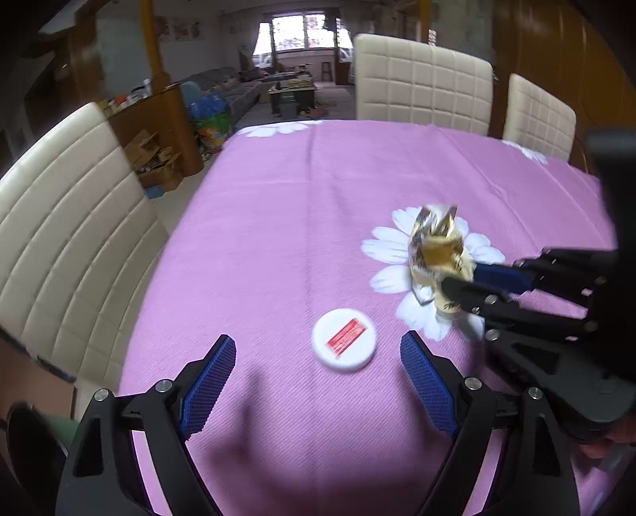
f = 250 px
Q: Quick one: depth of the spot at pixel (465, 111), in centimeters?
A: approx. 46.0 cm
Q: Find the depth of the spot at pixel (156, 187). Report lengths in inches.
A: approx. 65.5 in
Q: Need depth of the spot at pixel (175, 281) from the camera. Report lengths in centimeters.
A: approx. 18.8 cm
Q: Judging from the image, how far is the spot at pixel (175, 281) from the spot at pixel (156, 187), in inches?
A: approx. 81.1 in
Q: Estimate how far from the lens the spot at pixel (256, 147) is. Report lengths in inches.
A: approx. 13.5 in
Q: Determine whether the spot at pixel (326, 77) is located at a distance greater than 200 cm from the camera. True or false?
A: true
